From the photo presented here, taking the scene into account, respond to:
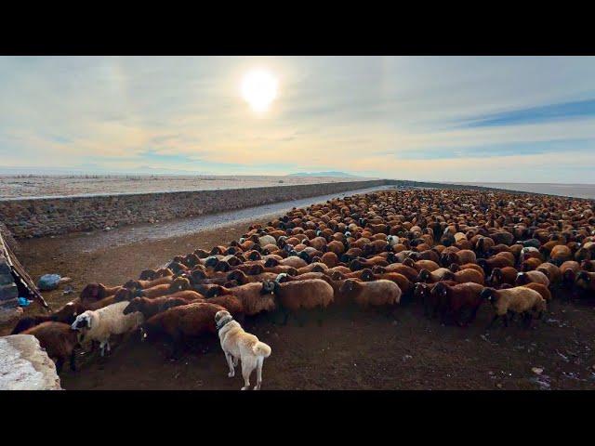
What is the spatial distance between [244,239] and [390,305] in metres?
8.47

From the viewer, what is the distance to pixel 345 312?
8594 mm

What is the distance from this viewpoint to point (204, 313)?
6820mm

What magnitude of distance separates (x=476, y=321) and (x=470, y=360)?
6.16 feet

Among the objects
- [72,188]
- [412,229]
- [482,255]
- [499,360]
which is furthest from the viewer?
[72,188]

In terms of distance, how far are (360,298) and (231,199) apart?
23.7 m

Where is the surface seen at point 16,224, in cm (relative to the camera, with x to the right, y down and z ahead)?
(-1404, 7, 1521)

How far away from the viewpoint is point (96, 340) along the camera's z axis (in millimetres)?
6984

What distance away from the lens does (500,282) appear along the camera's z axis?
9617 millimetres

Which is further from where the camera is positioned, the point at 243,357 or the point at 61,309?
the point at 61,309

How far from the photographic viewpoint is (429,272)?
9336mm

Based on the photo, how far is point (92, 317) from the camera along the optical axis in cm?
653

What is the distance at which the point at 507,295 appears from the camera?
7770mm

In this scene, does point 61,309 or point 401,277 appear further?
point 401,277

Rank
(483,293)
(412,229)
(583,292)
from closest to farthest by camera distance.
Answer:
1. (483,293)
2. (583,292)
3. (412,229)

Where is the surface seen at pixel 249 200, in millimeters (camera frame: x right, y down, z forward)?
(-5226, -2486, 33250)

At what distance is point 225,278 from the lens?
9.17m

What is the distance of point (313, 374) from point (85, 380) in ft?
14.7

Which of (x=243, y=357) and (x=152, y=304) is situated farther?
(x=152, y=304)

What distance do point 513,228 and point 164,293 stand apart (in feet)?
57.9

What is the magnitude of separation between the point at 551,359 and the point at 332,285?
16.8 feet

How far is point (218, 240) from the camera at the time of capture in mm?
17438

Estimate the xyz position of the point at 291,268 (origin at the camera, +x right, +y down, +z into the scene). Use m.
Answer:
(-0.19, 1.48, 9.80)
